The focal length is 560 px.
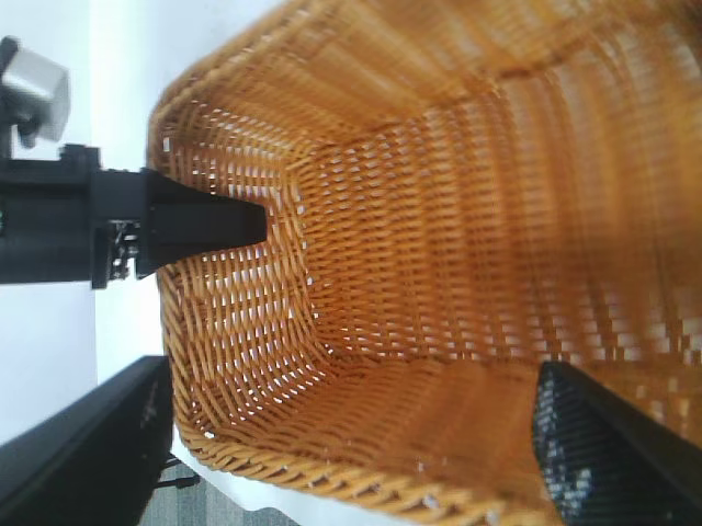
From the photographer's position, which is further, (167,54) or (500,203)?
(167,54)

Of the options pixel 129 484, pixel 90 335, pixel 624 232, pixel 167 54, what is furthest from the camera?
pixel 90 335

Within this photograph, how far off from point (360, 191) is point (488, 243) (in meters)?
0.091

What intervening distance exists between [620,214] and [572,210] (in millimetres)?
20

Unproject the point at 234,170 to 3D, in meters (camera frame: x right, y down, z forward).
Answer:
(-0.067, -0.045, 0.312)

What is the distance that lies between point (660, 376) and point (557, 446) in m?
0.148

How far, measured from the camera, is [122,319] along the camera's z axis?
639 millimetres

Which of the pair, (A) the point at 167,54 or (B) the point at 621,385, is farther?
(A) the point at 167,54

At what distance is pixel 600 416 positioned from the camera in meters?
0.095

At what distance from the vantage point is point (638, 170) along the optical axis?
23.3 centimetres

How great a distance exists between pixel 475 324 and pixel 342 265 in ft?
0.312

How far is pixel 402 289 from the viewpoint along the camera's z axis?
1.047 feet

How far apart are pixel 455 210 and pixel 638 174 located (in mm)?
88

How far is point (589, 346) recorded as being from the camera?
0.249 meters

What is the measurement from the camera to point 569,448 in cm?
10.5

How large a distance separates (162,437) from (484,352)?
0.200m

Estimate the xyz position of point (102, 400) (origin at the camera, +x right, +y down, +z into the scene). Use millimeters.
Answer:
(-42, 25, 95)

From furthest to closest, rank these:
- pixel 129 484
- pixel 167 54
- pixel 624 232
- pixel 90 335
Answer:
pixel 90 335 > pixel 167 54 > pixel 624 232 > pixel 129 484

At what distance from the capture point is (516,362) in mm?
272

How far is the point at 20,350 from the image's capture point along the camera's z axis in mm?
741

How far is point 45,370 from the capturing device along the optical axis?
76.4 cm

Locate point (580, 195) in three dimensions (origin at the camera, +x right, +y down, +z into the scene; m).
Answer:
(0.100, -0.024, 0.250)
